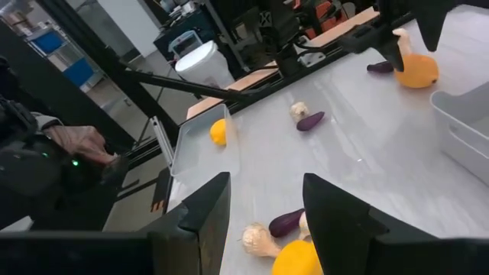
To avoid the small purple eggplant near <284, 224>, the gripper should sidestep left.
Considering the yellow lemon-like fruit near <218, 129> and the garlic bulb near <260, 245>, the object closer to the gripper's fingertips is the garlic bulb.
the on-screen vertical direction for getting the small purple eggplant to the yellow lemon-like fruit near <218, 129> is up
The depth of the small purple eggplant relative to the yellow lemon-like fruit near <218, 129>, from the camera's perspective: closer.
